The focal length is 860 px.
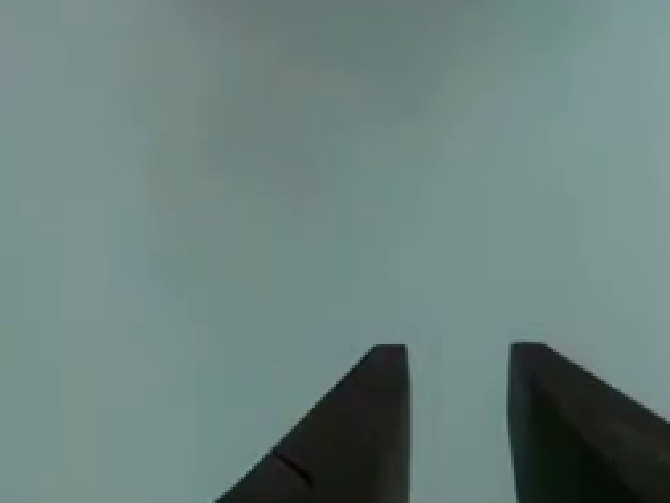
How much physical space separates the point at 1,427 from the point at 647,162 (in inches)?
10.13

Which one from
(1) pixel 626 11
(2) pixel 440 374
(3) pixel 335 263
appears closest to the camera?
(2) pixel 440 374

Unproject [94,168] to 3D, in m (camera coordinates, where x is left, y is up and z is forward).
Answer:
(0.101, 0.035, 0.373)

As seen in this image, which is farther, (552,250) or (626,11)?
(626,11)

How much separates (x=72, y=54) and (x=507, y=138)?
0.21 m

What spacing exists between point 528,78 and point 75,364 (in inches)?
8.50

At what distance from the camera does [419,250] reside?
1.062 ft

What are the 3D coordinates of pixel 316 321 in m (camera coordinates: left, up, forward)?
(0.006, -0.025, 0.313)

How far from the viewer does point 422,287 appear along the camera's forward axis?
31.4 centimetres

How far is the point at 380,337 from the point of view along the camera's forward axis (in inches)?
11.98

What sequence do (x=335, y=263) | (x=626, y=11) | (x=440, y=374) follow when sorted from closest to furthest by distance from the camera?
(x=440, y=374) < (x=335, y=263) < (x=626, y=11)

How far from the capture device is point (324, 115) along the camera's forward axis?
0.37 meters

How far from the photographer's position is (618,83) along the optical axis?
356 millimetres

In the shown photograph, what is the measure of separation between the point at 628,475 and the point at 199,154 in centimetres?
31.5

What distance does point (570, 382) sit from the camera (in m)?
0.09

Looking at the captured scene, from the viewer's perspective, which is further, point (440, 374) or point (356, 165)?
point (356, 165)

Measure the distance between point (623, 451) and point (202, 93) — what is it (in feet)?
1.11

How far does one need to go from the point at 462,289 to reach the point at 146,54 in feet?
0.65

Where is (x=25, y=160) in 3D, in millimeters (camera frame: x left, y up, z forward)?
(133, 40, 382)

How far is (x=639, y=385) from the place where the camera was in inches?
10.89

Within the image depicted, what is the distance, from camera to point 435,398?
28.8 centimetres

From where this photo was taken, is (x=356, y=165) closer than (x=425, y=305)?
No

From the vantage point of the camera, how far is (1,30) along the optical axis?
1.434 feet
